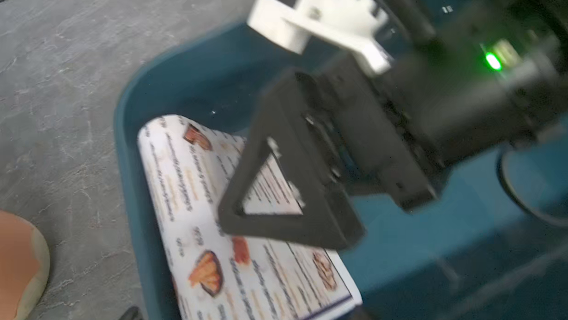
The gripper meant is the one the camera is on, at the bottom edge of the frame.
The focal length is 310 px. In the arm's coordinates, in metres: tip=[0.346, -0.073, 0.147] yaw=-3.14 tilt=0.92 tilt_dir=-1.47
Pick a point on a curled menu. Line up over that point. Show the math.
Curled menu: pixel (185, 191)
Where the gripper would land: (264, 307)
Error right in the image ~ -0.046 m
Error up in the image ~ 0.057 m
Image right, in the arm's axes = (cos(yaw), sin(yaw)) = (cos(-3.14), sin(-3.14)) = (-1.000, -0.002)
Image up, in the arm's axes = (-sin(yaw), cos(yaw)) = (0.002, -1.000)
Move = error right * image right + error up * image up = -0.046 * (-1.000, -0.002) + 0.057 * (0.002, -1.000) = (0.046, -0.057) m
Goal = tip + move = (0.346, -0.073) + (0.046, -0.057) = (0.392, -0.130) m
Length of the move = sqrt(0.046**2 + (-0.057)**2) = 0.073 m
Lined up before moving (within 0.02 m)? 0.073 >= 0.02, so no
